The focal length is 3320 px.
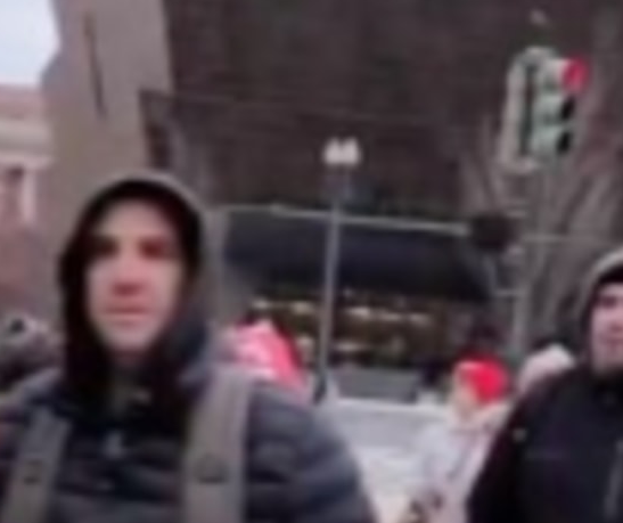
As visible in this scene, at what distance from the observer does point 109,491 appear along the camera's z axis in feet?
13.5

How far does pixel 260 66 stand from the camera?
5515 centimetres

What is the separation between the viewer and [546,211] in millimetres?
51925

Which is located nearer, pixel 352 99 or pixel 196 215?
pixel 196 215

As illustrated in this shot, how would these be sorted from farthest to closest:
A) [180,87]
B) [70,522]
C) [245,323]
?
[180,87], [245,323], [70,522]

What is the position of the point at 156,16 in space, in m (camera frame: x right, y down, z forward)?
(-2.59, -4.09, 55.45)

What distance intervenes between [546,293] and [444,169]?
3365mm

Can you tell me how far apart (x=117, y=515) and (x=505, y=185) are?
1825 inches

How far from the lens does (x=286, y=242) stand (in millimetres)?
57788

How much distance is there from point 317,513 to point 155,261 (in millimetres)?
374

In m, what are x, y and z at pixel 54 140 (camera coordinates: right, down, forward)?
(-5.75, -2.69, 74.11)

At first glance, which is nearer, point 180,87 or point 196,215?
point 196,215

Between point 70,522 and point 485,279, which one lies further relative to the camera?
point 485,279

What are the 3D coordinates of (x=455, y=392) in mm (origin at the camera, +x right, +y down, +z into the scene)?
(510, 466, 11791)

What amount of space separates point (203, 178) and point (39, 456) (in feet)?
170

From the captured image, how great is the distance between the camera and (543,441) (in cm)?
634

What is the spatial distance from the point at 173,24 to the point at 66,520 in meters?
50.5

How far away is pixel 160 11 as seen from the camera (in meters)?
54.9

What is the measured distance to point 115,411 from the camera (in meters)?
4.14

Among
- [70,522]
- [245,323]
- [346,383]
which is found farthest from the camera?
[346,383]

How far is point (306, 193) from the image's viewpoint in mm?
57260

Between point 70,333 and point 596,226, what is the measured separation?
51.3m

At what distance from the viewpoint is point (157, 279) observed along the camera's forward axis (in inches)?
162
